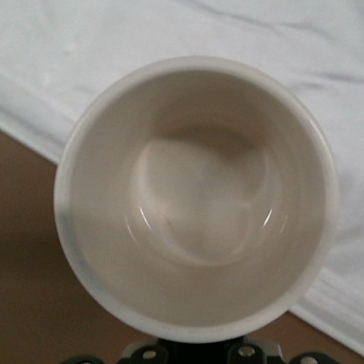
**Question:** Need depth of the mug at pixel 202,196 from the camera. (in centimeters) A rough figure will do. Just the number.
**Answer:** 19

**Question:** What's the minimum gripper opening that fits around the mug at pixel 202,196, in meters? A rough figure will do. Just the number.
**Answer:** 0.09

